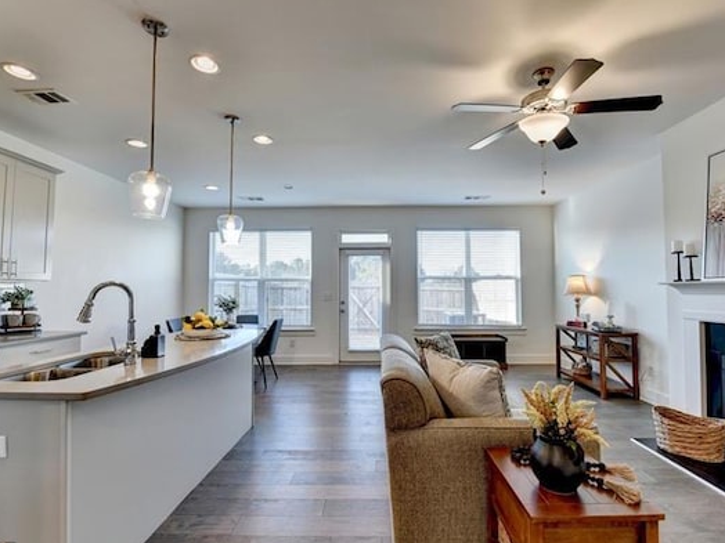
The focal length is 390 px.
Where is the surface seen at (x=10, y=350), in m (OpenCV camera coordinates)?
(-2.73, 0.61, 3.12)

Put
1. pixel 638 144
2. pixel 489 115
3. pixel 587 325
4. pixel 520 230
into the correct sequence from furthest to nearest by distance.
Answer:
1. pixel 520 230
2. pixel 587 325
3. pixel 638 144
4. pixel 489 115

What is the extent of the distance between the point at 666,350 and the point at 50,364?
5047 mm

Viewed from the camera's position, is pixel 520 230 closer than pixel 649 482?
No

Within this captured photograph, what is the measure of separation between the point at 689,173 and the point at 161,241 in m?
6.41

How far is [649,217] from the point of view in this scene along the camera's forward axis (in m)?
4.13

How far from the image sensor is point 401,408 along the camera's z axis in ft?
5.74

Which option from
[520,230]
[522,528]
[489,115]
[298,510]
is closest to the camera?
[522,528]

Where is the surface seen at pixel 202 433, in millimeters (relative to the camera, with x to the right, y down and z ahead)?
(-1055, 1073, 2619)

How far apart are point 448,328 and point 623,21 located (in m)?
5.00

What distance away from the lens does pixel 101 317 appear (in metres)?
4.72

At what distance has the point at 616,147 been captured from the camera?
378 cm

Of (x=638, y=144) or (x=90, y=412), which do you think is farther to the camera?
(x=638, y=144)

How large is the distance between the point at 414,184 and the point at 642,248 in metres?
2.71

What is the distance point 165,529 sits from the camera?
210 centimetres

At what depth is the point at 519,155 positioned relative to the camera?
4011mm

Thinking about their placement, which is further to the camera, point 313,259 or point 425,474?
point 313,259

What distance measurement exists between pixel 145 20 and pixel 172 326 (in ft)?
13.5

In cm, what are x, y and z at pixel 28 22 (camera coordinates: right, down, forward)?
(-172, -128, 209)

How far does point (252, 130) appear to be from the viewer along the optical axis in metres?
3.43

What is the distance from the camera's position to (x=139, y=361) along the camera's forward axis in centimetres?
216

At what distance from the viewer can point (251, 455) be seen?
3.04 m

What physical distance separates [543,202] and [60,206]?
6.41m
